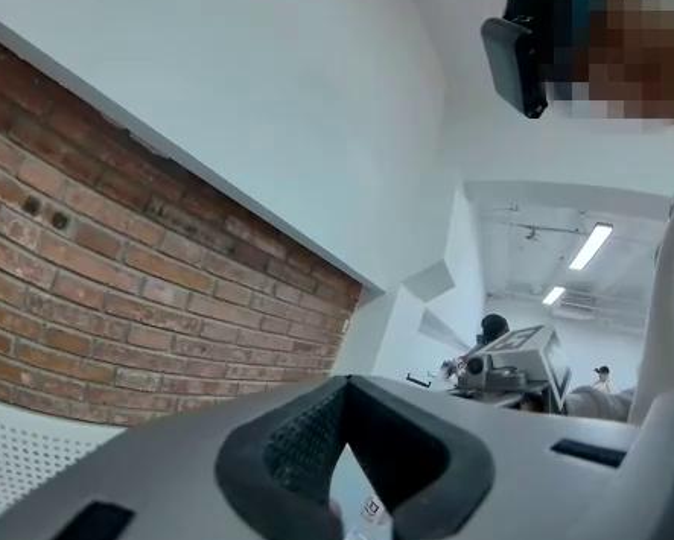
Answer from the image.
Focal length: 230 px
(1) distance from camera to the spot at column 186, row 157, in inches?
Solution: Approx. 15 in
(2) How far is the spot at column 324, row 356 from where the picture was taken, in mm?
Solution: Approx. 964 mm
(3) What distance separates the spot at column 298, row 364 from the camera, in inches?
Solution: Approx. 34 in
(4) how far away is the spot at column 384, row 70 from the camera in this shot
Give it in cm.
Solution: Approx. 75 cm
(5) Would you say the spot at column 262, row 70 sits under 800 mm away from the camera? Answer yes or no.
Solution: Yes
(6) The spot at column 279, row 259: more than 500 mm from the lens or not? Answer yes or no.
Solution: Yes
